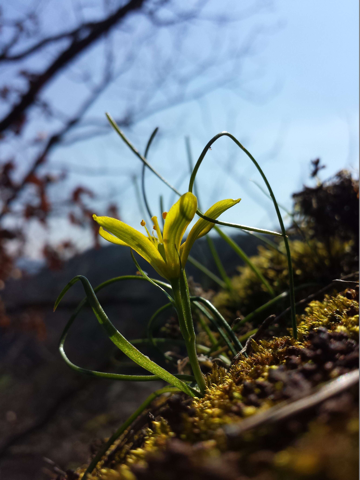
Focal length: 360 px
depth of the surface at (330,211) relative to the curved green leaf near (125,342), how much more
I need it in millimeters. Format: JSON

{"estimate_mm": 54}

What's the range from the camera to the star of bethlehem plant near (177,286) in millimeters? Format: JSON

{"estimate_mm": 72}

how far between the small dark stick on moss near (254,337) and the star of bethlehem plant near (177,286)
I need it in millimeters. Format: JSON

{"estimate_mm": 24}

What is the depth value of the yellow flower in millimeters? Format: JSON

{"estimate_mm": 68}

